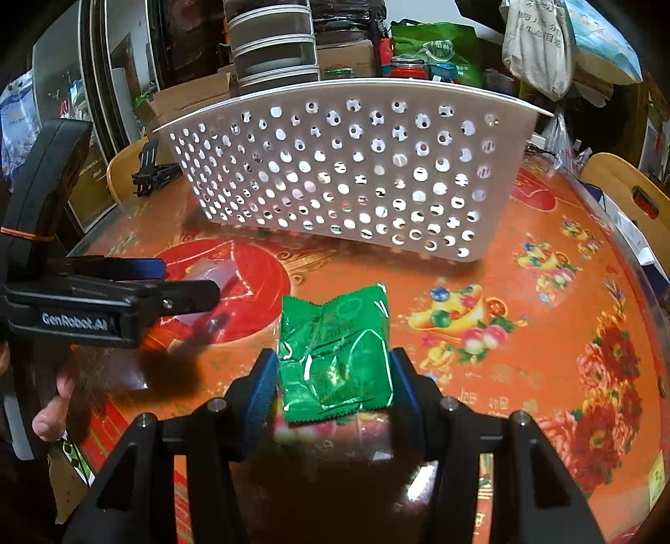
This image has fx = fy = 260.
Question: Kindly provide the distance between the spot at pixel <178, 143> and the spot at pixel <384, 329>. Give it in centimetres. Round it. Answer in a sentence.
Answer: The actual distance between the spot at pixel <178, 143> and the spot at pixel <384, 329> is close to 22 centimetres.

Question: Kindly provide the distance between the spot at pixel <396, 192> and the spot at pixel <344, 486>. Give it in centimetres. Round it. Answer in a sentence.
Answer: The actual distance between the spot at pixel <396, 192> and the spot at pixel <344, 486> is close to 16 centimetres.

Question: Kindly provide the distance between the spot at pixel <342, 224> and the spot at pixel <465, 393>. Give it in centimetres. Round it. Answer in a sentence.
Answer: The actual distance between the spot at pixel <342, 224> and the spot at pixel <465, 393> is close to 14 centimetres.

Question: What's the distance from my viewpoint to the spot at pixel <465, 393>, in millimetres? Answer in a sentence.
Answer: The spot at pixel <465, 393> appears at a camera distance of 117 millimetres.

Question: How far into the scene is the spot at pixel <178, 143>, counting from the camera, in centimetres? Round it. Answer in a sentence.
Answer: The range from the camera to the spot at pixel <178, 143> is 17 centimetres.

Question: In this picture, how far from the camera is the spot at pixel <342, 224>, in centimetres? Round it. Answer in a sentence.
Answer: In camera coordinates, the spot at pixel <342, 224> has a depth of 18 centimetres.

